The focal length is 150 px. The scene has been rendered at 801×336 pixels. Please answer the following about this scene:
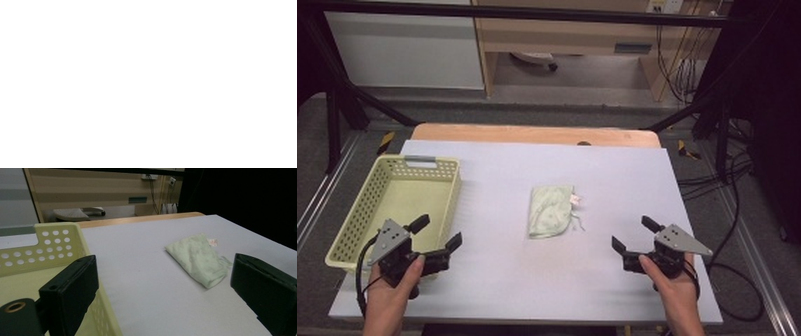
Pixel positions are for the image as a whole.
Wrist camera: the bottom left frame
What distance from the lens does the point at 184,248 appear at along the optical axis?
1.190 feet

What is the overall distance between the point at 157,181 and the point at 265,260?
4.666ft

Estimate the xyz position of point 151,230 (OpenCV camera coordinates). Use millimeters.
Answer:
(9, -69, 473)

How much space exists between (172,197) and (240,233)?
1.359m

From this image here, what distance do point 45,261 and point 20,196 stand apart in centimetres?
117.4

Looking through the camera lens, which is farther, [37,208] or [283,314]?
[37,208]

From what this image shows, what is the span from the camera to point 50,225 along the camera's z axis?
0.252 m

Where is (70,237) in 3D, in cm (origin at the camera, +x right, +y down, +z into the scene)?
(-14.1, -2.6, 27.2)

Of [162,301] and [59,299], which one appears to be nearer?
[59,299]

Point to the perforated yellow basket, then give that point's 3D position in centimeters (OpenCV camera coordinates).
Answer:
(52, 242), at (-16.7, -1.7, 26.3)

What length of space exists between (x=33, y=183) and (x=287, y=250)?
1511 millimetres

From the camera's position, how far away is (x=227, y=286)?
0.298 m

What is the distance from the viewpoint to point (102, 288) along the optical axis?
153 mm

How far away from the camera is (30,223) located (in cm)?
119.6

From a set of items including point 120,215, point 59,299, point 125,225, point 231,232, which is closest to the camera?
point 59,299

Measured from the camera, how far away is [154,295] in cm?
26.0

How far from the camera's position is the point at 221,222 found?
0.612m

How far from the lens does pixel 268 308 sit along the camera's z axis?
2.69 inches
